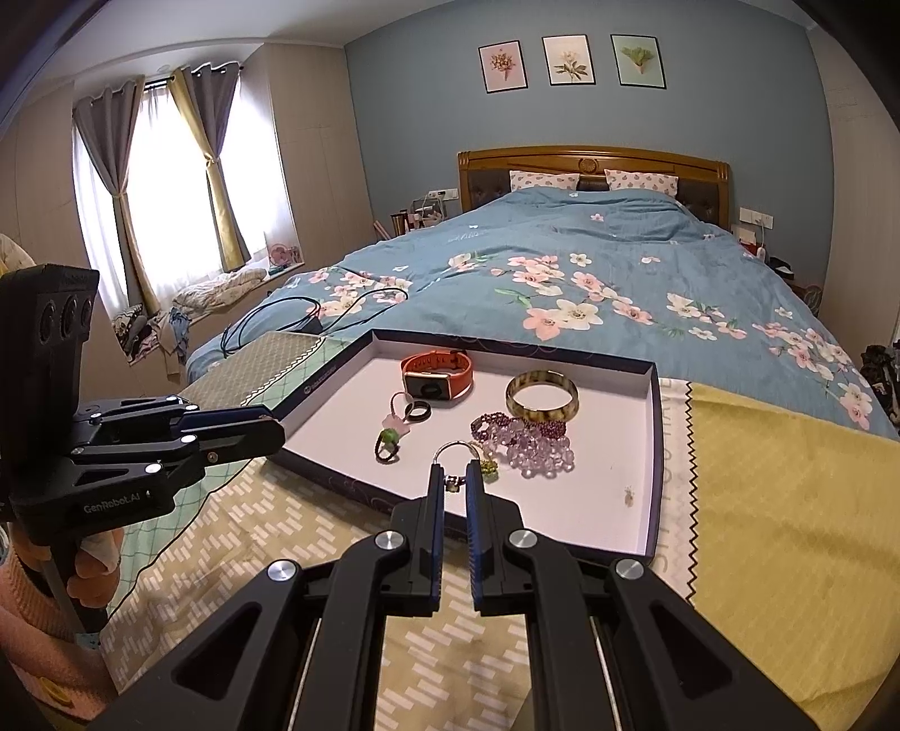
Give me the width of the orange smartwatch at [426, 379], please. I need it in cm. around 6 cm
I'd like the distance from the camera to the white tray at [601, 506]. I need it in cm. around 20 cm
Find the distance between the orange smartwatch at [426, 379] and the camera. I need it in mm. around 297 mm
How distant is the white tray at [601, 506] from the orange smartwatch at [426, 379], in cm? around 17 cm
